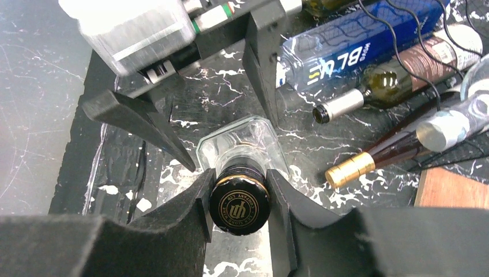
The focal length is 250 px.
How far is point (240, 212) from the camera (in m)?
0.115
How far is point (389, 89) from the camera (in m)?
0.353
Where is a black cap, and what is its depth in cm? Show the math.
Pixel: (240, 198)
Edges: (239, 164), (239, 235)
Size in the image = 235 - 164 = 71 px
True size ≈ 3.4 cm
Depth = focal length * true size / size in the image = 250 * 3.4 / 71 = 12.0 cm
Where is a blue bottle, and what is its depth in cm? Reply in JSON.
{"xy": [343, 44], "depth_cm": 35.1}
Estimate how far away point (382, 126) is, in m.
0.410
